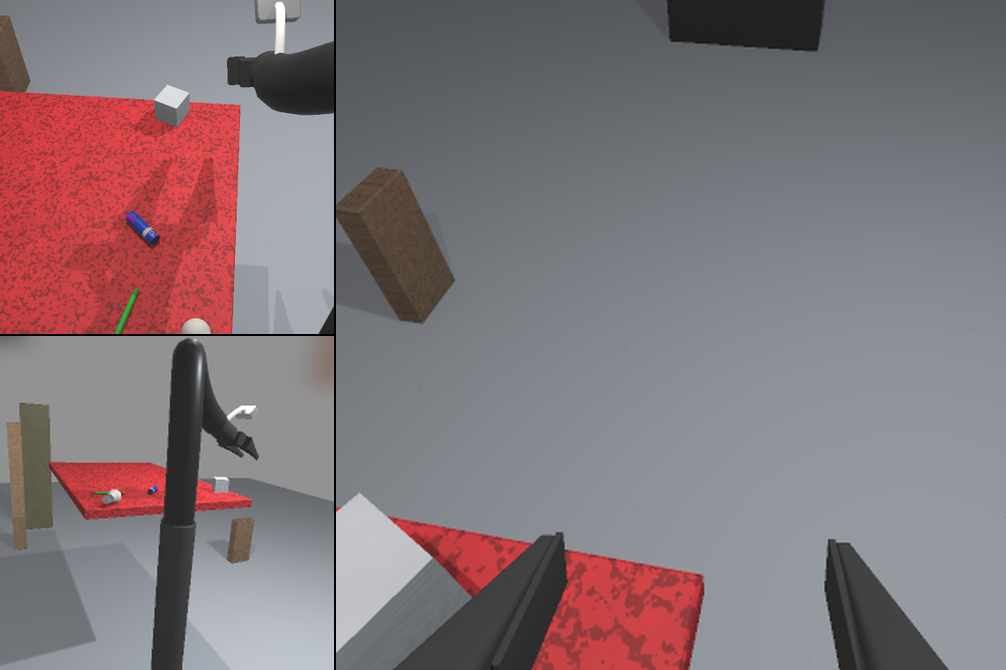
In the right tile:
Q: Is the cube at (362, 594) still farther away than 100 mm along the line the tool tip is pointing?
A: no
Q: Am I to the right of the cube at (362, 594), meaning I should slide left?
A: yes
